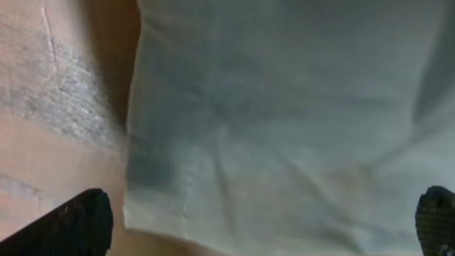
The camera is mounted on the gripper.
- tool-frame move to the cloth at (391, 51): Right: 3 cm, up: 3 cm and forward: 2 cm
